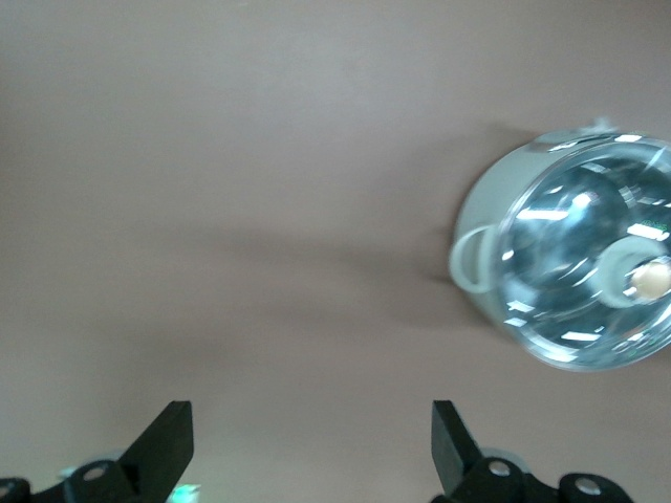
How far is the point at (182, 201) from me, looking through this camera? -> approx. 50.6 centimeters
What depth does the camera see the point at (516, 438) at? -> approx. 61.6 centimeters
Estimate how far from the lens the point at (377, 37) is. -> approx. 46.8 centimeters
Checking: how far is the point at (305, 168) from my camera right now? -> approx. 50.2 centimeters
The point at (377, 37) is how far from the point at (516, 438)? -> approx. 59.8 centimeters
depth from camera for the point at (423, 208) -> approx. 52.1 centimeters
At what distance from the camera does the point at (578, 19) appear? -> approx. 47.3 centimeters
